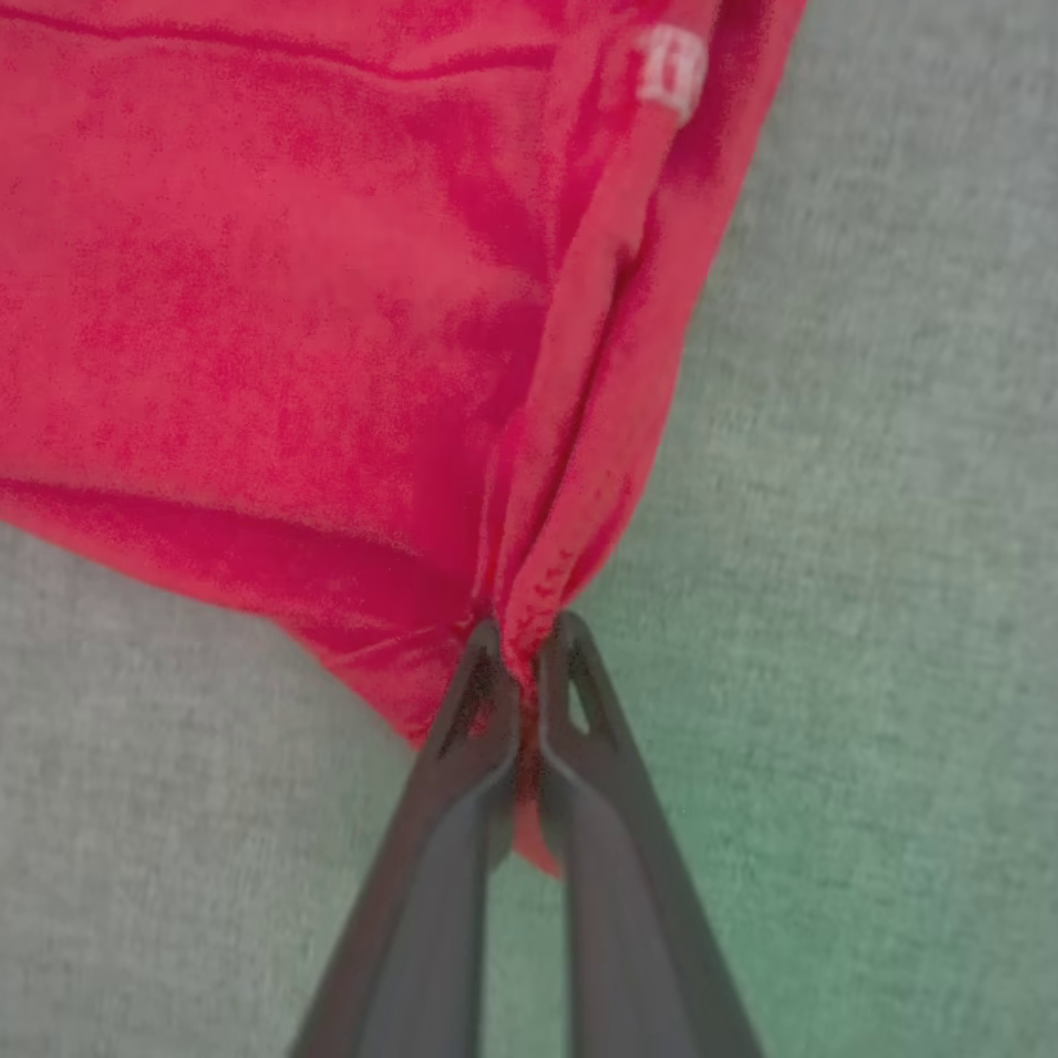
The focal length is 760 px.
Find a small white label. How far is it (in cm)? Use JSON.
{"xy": [672, 69], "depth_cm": 9.0}
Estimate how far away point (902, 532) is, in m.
0.101
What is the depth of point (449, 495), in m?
0.098
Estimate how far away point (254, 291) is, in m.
0.099
